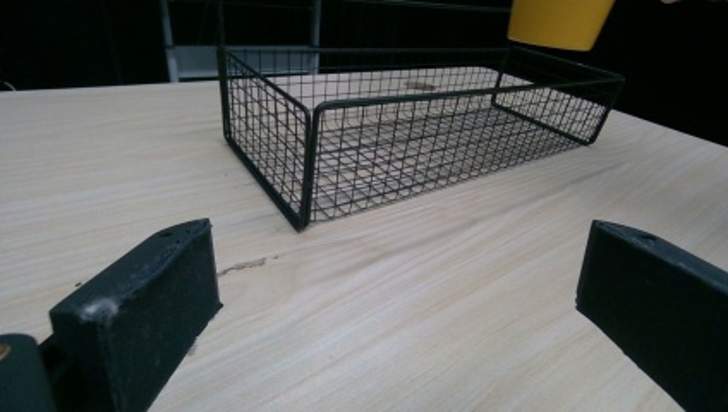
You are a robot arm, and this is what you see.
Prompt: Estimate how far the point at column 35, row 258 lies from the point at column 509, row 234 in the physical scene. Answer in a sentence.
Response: I'd say 276 millimeters.

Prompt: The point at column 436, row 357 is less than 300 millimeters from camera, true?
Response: yes

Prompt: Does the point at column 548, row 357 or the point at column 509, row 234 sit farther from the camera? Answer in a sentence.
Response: I'd go with the point at column 509, row 234.

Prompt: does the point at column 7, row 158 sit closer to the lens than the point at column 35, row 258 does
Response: no

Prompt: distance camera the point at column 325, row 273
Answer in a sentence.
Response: It's 204 millimeters away.

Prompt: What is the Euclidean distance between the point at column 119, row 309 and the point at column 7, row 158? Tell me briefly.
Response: Around 307 millimeters, point to point.

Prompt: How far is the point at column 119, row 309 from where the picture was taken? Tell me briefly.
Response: Depth: 54 millimeters.

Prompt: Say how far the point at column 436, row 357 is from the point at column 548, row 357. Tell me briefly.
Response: roughly 54 millimeters

